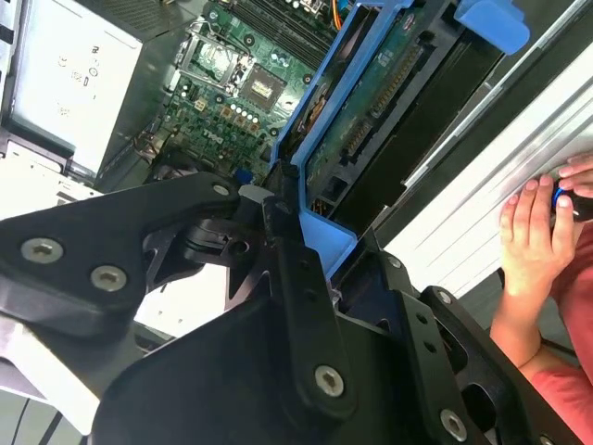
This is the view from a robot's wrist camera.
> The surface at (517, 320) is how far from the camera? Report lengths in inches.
Estimated at 24.2 inches.
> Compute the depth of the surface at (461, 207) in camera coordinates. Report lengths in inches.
It's about 20.5 inches away.
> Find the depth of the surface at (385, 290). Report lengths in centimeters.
The surface at (385, 290) sits about 10.8 centimeters away.
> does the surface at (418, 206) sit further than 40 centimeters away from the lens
No
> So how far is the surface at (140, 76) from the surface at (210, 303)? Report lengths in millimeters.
approx 450 millimeters
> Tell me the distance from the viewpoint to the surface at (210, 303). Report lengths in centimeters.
Around 66.2 centimeters.
